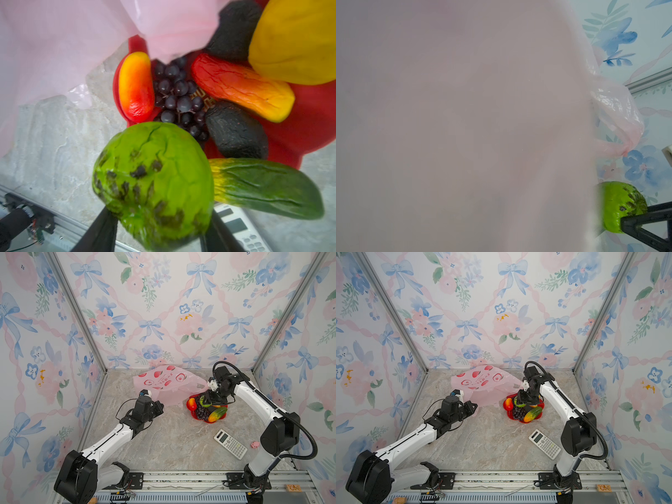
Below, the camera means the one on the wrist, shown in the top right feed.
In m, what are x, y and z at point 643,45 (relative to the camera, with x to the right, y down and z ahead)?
(0.410, -0.219, 0.593)

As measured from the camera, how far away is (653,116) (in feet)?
2.255

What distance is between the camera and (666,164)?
0.619m

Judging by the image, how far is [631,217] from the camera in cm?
23.0

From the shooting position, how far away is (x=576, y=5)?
48.3cm

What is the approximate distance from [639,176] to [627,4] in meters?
0.501

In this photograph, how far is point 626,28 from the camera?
0.544m

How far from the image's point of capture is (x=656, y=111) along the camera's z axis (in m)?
0.686

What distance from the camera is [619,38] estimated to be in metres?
0.570

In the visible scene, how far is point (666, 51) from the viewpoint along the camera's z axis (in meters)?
0.613

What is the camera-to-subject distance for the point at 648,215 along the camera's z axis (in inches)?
8.64

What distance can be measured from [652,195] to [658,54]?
1.379 feet

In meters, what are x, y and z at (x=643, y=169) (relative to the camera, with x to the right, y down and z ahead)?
(0.486, 0.146, 0.654)

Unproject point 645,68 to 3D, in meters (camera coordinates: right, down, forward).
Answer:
(0.480, -0.178, 0.676)
